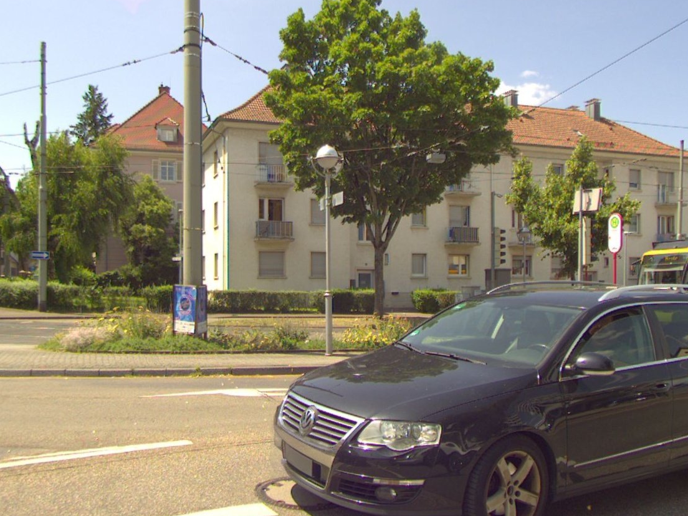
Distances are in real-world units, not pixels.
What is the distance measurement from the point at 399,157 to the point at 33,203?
58.8 ft

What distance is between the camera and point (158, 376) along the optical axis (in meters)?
8.77

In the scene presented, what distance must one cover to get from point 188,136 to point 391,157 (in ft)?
44.5

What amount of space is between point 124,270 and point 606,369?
42231 mm

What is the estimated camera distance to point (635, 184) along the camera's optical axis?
147 feet

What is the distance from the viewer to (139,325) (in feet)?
37.4

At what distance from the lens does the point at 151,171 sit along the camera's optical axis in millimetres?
47791

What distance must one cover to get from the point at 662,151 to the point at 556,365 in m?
45.7

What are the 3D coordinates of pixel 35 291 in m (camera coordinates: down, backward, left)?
(1.41, -25.60, 13.52)

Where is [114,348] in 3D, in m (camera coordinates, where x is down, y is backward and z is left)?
(1.54, -10.45, 4.06)

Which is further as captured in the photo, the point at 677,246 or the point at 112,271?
the point at 112,271

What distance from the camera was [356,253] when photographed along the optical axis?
3662 centimetres

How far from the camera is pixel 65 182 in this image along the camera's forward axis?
28.4m

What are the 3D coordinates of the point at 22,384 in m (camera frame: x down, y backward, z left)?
(1.67, -7.98, 4.42)

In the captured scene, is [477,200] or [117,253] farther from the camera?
[117,253]

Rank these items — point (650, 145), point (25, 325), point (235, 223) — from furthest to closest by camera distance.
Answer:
point (650, 145)
point (235, 223)
point (25, 325)

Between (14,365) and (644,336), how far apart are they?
8336mm

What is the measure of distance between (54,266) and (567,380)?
3499 centimetres

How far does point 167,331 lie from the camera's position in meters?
11.6

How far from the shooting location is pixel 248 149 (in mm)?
33529

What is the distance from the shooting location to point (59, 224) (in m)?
27.6

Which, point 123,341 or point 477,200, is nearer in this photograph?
point 123,341

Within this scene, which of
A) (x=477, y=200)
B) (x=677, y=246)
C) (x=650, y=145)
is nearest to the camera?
(x=677, y=246)
